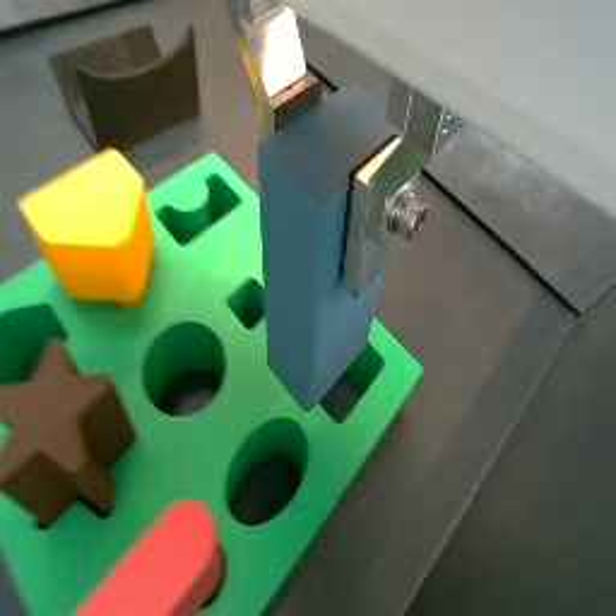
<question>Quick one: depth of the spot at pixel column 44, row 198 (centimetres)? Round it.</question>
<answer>~22 cm</answer>
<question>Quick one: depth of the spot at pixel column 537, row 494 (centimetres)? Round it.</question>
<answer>~23 cm</answer>
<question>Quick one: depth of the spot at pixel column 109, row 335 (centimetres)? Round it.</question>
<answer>~24 cm</answer>
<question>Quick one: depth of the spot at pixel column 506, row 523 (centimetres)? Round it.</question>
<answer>~23 cm</answer>
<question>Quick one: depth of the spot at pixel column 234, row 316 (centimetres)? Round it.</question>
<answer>~26 cm</answer>
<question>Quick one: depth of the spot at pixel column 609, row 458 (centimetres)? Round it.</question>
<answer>~20 cm</answer>
